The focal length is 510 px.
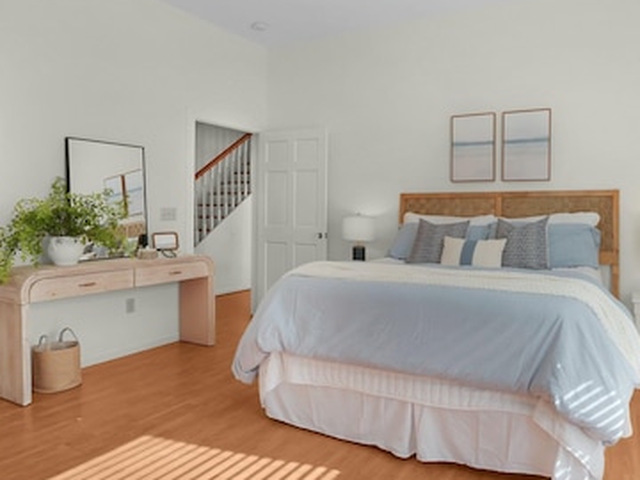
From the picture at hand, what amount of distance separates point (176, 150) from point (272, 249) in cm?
147

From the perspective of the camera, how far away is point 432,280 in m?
2.62

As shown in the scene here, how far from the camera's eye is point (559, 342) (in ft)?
6.60

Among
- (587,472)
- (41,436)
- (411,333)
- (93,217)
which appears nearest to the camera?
(587,472)

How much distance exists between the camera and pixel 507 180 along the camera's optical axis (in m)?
4.21

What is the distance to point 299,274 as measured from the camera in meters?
2.96

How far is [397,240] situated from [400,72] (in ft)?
5.74

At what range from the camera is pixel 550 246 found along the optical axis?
341cm

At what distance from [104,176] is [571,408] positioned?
3704mm

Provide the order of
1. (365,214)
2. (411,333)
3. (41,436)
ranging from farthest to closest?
(365,214) → (41,436) → (411,333)

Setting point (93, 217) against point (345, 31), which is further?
point (345, 31)

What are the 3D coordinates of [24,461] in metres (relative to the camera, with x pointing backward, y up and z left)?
(-2.68, -1.02, 1.34)

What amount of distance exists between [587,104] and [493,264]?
1.65 metres

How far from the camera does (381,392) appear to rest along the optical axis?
100.0 inches

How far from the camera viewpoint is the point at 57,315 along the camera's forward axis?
4.03 m

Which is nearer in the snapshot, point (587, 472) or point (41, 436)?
point (587, 472)

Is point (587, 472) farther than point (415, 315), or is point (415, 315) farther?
point (415, 315)

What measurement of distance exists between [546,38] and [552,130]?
786 mm

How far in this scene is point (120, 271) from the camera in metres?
3.88

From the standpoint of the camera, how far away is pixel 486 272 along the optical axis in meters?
2.82

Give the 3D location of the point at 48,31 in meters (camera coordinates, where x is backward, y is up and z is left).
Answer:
(-3.88, 1.49, 1.88)

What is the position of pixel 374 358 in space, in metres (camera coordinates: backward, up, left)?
(-2.50, -0.57, -0.28)

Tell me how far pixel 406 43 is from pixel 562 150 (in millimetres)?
1819
